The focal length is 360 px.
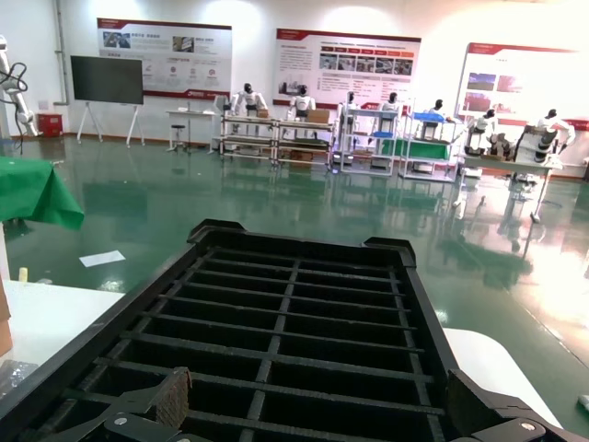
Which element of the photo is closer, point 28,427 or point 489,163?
point 28,427

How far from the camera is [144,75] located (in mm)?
6422

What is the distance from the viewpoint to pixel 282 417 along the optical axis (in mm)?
303

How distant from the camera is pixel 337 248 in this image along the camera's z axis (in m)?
0.559

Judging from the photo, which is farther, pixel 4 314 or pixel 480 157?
pixel 480 157

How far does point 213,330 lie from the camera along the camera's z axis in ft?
1.246

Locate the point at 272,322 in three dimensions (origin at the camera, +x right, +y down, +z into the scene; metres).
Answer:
(-0.027, 0.112, 0.406)

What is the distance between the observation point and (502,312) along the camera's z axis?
2.238m

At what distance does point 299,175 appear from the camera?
559.5 cm

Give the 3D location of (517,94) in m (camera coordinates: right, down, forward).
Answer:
(3.598, -2.098, 5.803)

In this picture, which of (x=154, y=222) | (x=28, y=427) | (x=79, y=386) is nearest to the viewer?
(x=28, y=427)

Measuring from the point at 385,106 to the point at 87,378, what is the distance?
6.472 m

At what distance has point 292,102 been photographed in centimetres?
614.6

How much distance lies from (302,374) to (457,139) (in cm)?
624.4

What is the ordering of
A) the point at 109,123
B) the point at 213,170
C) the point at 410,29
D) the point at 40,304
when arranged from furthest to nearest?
1. the point at 109,123
2. the point at 410,29
3. the point at 213,170
4. the point at 40,304

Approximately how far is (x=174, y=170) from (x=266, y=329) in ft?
17.057

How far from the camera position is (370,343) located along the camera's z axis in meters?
0.365

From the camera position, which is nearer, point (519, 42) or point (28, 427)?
point (28, 427)

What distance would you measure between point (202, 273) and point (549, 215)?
17.581ft

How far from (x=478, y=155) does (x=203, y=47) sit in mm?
4818

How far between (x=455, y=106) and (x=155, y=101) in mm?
5276

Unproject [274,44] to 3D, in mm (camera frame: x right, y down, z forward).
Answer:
(-376, -3089, 6204)

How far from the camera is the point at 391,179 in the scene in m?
6.010
